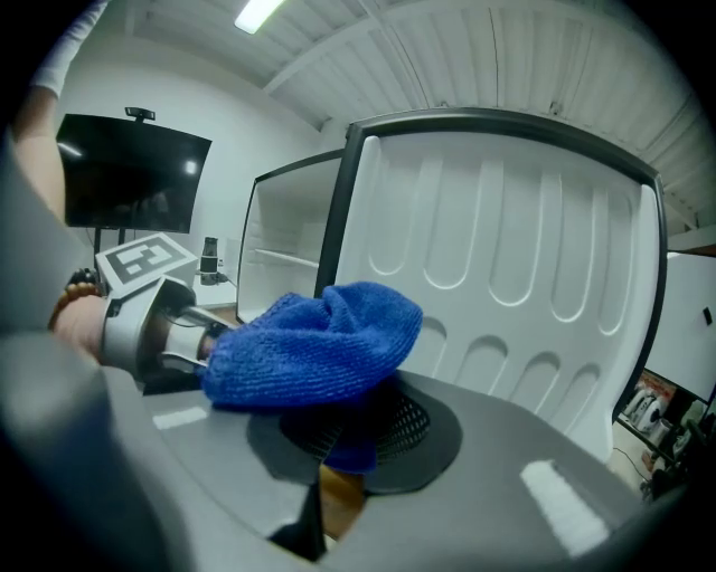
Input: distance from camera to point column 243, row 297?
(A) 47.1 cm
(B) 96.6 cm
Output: A
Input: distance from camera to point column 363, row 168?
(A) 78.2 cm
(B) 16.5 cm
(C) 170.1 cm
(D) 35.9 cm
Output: B
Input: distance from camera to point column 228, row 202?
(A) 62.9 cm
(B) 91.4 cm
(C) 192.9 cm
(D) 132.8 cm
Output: D
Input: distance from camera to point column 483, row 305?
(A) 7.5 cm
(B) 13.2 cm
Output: B
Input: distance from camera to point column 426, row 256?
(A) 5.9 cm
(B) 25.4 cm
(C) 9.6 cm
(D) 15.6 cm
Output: D
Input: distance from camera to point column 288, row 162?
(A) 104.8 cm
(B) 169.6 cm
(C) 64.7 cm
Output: B
